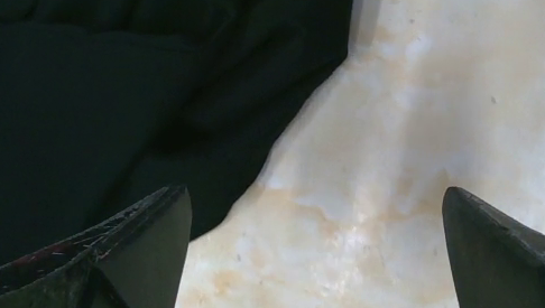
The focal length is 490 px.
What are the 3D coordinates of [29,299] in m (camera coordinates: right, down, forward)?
(-0.034, 0.021, 0.074)

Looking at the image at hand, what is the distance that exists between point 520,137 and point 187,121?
14.2 cm

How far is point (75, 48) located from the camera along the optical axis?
0.672ft

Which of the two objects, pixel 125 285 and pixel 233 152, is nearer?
pixel 125 285

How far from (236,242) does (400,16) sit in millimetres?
132

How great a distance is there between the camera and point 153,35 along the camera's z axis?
195 millimetres

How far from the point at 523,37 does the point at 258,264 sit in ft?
0.52

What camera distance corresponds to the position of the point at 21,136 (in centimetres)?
22.7

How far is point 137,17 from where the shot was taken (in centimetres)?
21.3

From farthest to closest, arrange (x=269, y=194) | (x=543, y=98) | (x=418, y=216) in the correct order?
(x=269, y=194), (x=418, y=216), (x=543, y=98)

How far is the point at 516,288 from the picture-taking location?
8.8cm

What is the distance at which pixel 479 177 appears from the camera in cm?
20.0

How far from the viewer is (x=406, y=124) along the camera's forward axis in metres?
0.21

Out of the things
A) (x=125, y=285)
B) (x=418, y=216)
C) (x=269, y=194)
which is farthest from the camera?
(x=269, y=194)

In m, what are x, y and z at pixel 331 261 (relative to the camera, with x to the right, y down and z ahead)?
(0.028, 0.050, 0.226)

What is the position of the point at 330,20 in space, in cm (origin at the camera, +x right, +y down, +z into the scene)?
(2.4, -5.6, 19.8)

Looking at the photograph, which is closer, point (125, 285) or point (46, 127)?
point (125, 285)

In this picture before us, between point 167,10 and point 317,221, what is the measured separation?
0.11 meters

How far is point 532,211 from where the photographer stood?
0.19m

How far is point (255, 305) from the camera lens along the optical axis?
0.24 metres

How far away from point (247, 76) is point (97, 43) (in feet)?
0.20

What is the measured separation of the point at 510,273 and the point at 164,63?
0.488 ft

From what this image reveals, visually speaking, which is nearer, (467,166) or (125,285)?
(125,285)
